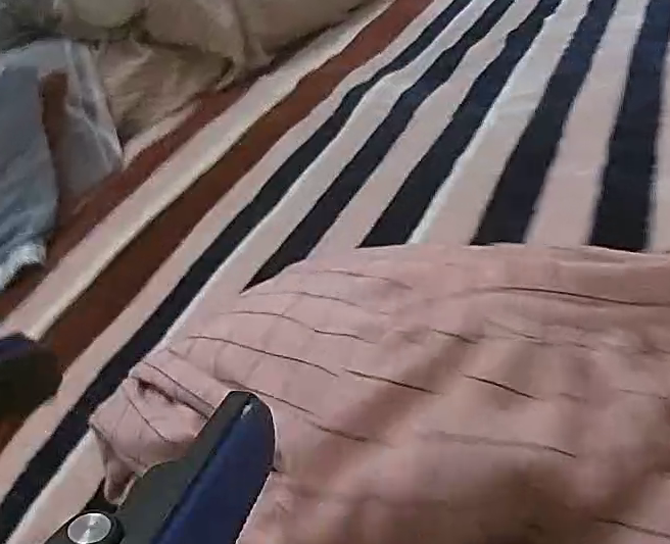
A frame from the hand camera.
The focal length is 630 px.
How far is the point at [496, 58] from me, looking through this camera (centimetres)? 55.8 cm
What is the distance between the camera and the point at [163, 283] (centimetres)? 43.9 cm
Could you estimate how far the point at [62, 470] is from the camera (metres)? 0.314 m
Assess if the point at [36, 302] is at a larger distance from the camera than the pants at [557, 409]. Yes
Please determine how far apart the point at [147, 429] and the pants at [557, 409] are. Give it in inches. 5.4 in
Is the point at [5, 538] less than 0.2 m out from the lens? No
